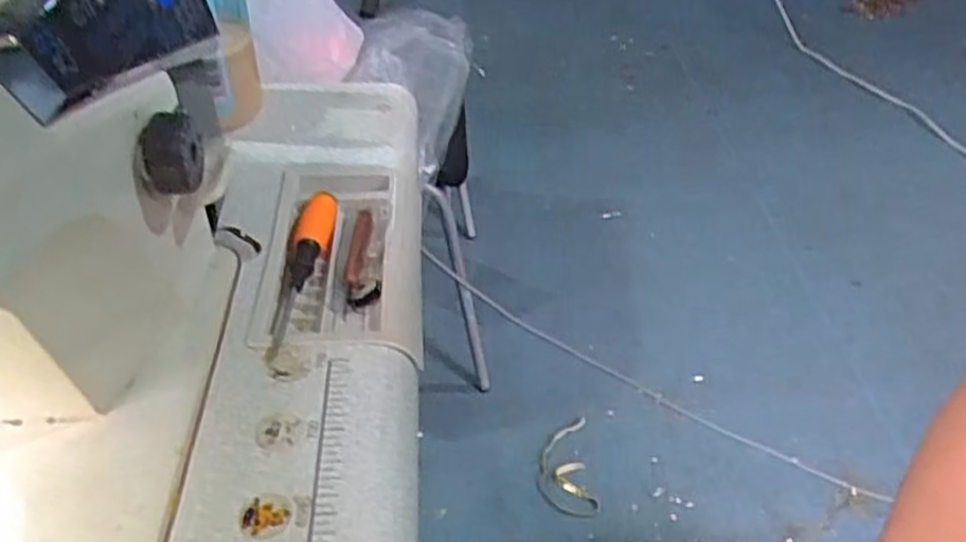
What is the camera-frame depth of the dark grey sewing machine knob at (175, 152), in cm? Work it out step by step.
Edge pixels: (175, 109), (175, 195)
True size across the line of sight ≈ 4.6 cm
Apparent size = 195 − 109 = 86 px
Focal length ≈ 800 px
Depth = focal length × true size / apparent size = 800 × 4.6 / 86 = 42.8 cm
